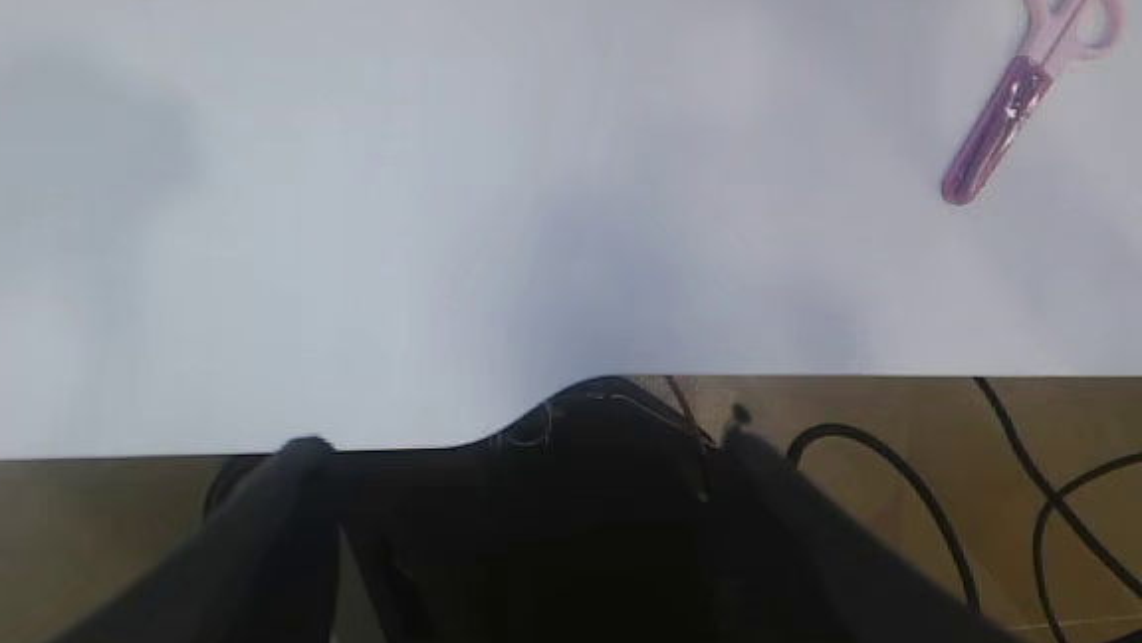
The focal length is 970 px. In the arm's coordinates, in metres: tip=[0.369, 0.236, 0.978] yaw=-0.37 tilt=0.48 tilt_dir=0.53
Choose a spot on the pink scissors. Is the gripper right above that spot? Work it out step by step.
Pink scissors: pixel (1027, 82)
Where the gripper would land: (322, 341)
Offset right in the picture ≈ 0.289 m
Offset up in the picture ≈ 0.101 m
Picture right, in the arm's axes = (cos(yaw), sin(yaw)) = (cos(-0.37), sin(-0.37)) = (0.932, -0.362)
Picture up, in the arm's axes = (-sin(yaw), cos(yaw)) = (0.362, 0.932)
Move = offset right × picture right + offset up × picture up = 0.289 × (0.932, -0.362) + 0.101 × (0.362, 0.932) = (0.306, -0.010) m
Target = tip + move = (0.369, 0.236) + (0.306, -0.010) = (0.675, 0.226) m
Distance to move = √(0.306² + (-0.010)²) = 0.306 m
Lined up (within 0.02 m)? 0.306 ≥ 0.02, so no
